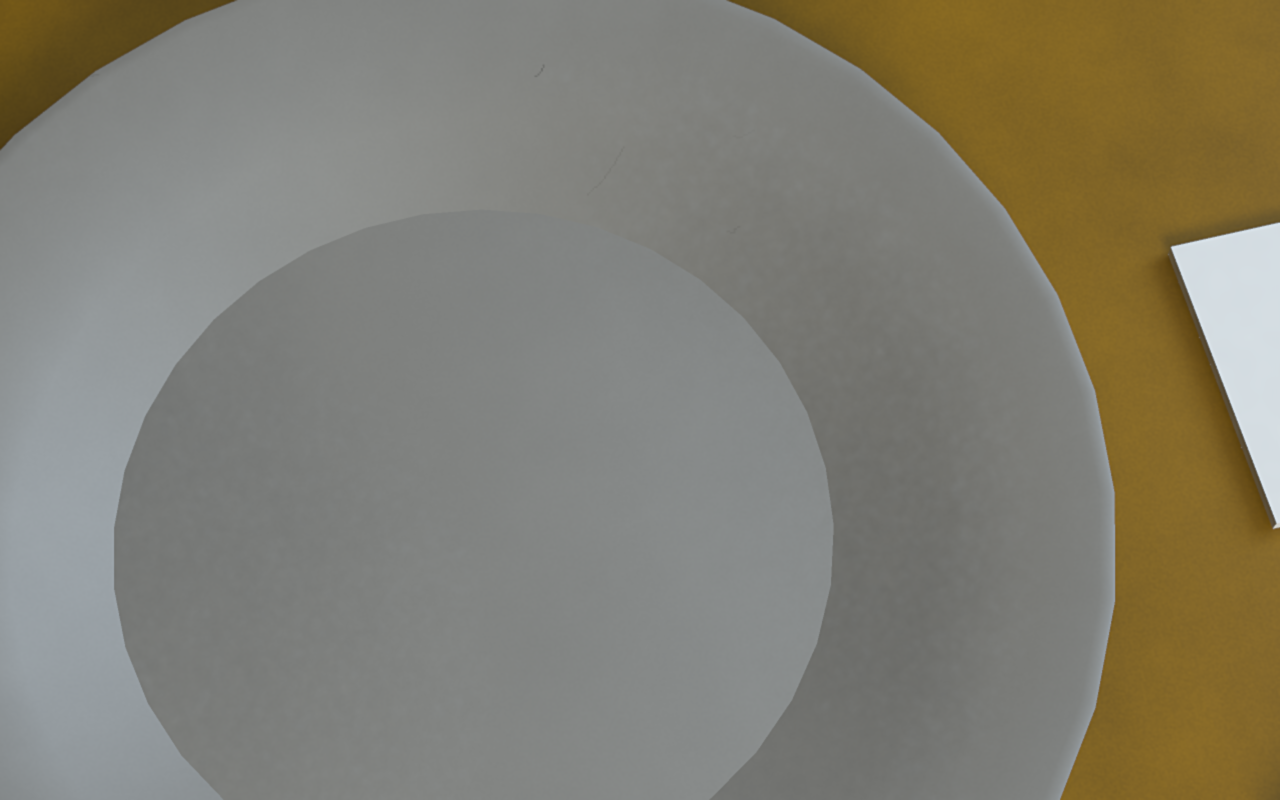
The scene depth at the spot at (169, 23) is 0.508m.
The scene depth at the spot at (674, 379) is 0.470m.
From the lens, the spot at (679, 546) is about 0.455m away.
The distance separating the spot at (870, 753) and the spot at (723, 92) is roughly 0.146m.
The distance from the spot at (679, 546) to the spot at (334, 165) is 0.113m.
The estimated distance from the spot at (409, 531) to the spot at (169, 23) is 0.137m.
Measured from the camera, the spot at (409, 531) is 0.456m away.
